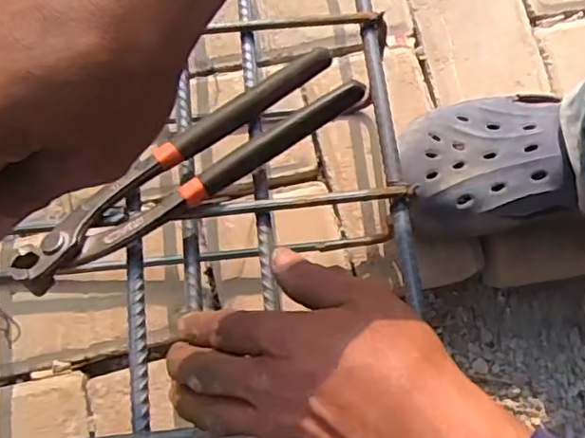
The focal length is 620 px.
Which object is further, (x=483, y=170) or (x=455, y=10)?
(x=455, y=10)

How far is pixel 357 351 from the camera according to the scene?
0.272m

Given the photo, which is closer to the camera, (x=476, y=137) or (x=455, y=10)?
(x=476, y=137)

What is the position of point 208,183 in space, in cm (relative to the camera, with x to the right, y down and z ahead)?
(-4.8, -2.1, 36.1)

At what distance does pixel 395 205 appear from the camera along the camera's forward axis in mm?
374

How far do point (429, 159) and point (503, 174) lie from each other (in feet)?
0.182

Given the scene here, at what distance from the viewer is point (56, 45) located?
191mm

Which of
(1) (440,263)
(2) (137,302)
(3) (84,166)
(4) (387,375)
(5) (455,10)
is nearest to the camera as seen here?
(3) (84,166)

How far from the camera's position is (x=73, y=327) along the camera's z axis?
482mm

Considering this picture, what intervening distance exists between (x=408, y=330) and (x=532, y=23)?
0.403 meters

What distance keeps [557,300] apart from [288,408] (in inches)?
13.82

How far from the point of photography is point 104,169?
0.226 meters

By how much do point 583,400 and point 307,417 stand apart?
13.59 inches

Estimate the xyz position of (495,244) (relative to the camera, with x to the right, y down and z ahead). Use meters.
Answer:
(0.166, 0.021, 0.504)

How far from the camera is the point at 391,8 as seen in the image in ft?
1.831

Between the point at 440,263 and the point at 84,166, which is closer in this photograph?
the point at 84,166

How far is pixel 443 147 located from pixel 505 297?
0.163 meters

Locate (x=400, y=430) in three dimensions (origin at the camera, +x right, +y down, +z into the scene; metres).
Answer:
(0.045, 0.088, 0.255)

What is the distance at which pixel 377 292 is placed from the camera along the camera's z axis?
11.75 inches

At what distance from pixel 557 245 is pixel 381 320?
0.293 m

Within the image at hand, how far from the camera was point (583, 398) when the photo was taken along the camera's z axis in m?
0.516

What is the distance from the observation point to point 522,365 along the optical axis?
1.716ft

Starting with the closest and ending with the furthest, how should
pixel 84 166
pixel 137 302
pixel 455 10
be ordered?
1. pixel 84 166
2. pixel 137 302
3. pixel 455 10
